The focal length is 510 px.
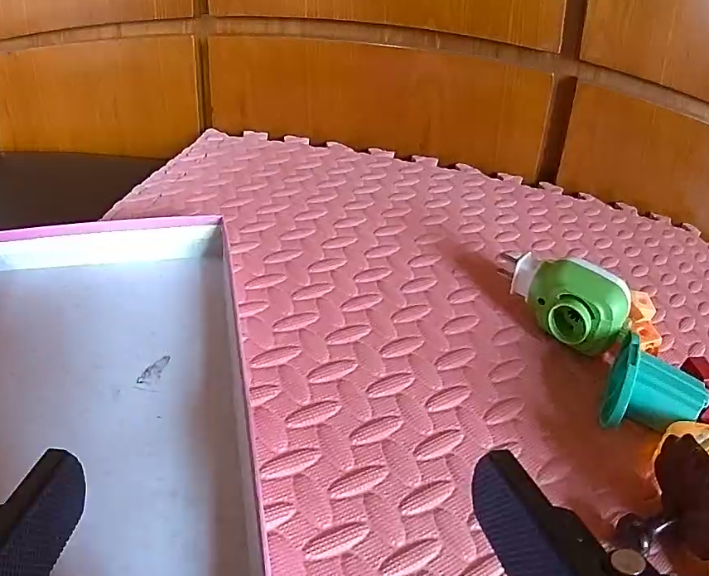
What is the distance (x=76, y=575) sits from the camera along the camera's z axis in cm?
15.2

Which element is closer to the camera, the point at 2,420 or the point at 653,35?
the point at 2,420

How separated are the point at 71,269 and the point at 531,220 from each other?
37.5 cm

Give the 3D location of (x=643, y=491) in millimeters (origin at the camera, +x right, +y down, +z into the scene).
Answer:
(155, 102, 220)

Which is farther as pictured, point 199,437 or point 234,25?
point 234,25

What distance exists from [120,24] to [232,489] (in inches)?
21.12

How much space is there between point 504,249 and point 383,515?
252 millimetres

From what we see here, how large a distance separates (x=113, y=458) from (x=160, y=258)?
157mm

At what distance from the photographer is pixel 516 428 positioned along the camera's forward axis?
25.0 centimetres

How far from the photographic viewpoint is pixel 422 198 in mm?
443

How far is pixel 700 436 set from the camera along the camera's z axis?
0.648ft

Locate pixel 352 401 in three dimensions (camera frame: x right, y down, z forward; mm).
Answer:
(0, 57, 253)

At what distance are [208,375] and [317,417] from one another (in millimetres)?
59

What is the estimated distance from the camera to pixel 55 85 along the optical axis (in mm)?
545

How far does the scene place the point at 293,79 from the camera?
0.503 metres

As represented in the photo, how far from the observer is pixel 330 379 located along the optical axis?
264mm

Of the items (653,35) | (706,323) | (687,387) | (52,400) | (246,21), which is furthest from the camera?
(246,21)

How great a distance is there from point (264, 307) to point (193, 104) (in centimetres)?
34.8

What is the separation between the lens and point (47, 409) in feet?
0.695

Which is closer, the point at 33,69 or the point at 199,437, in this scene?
the point at 199,437

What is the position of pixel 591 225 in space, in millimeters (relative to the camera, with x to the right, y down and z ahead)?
(229, -60, 449)

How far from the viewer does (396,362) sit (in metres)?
0.280

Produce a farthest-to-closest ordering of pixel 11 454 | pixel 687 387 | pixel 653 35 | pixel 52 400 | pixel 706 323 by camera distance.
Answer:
pixel 653 35, pixel 706 323, pixel 687 387, pixel 52 400, pixel 11 454
